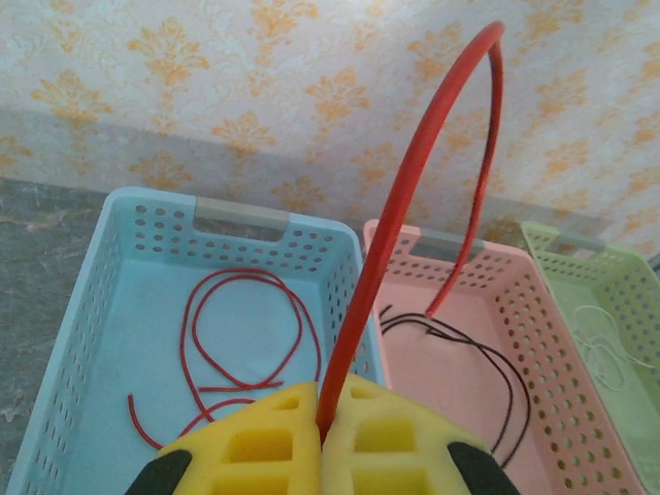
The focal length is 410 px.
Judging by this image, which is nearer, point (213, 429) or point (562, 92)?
point (213, 429)

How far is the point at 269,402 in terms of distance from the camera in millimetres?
78

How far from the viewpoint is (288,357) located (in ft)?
1.183

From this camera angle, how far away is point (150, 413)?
29.9 centimetres

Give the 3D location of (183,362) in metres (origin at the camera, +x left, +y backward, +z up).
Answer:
(0.115, -0.328, -0.093)

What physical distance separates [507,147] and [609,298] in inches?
11.62

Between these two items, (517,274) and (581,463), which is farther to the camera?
(517,274)

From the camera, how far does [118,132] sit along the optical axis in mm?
363

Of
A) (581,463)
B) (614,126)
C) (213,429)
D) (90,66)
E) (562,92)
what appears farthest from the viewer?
(614,126)

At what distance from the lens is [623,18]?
0.340 metres

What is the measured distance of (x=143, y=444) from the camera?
285 millimetres

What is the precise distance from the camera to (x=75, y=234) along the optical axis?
36.9 cm

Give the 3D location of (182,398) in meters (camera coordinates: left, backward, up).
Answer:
(0.111, -0.313, -0.116)

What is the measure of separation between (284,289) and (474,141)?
0.828ft

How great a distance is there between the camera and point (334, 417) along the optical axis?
71mm

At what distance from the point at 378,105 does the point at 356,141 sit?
0.044 metres

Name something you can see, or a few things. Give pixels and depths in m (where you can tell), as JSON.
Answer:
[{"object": "red cable", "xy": [407, 186]}, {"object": "blue basket", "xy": [239, 215], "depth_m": 0.343}]

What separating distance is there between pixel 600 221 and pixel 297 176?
445 millimetres
